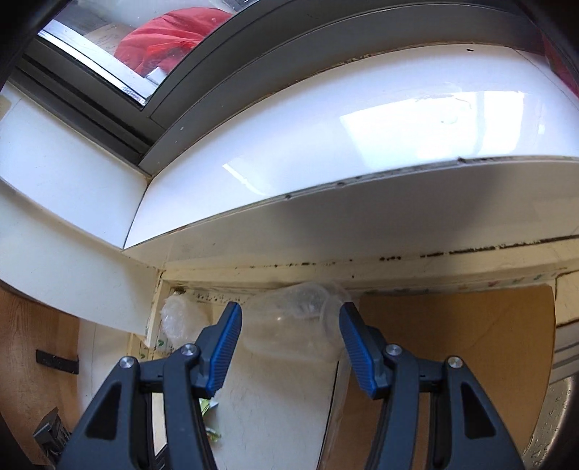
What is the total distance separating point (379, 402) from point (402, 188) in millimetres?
134

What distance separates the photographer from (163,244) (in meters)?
0.165

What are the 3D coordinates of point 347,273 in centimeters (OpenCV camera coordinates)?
(3.7, 1.6, 14.1)

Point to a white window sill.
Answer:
(325, 152)

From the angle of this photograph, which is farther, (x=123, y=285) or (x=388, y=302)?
(x=123, y=285)

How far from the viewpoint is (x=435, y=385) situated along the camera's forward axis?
6.1cm

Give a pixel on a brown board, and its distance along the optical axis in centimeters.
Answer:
[452, 343], 10.6 centimeters

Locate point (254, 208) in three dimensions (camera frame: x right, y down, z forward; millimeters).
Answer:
(-16, -18, 96)

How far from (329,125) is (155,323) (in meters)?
0.315

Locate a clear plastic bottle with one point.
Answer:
[293, 325]

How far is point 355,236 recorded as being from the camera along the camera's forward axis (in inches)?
4.23

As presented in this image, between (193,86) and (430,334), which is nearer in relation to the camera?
(430,334)

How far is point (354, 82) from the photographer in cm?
9.4

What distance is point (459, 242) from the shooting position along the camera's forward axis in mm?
92

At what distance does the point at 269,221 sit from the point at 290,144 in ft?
0.127

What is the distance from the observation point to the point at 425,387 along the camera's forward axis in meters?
0.062

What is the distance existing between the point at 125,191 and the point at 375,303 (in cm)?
32.0

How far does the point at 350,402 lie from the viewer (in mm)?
124

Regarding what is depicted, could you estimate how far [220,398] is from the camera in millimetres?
192

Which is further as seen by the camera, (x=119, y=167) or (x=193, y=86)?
(x=119, y=167)
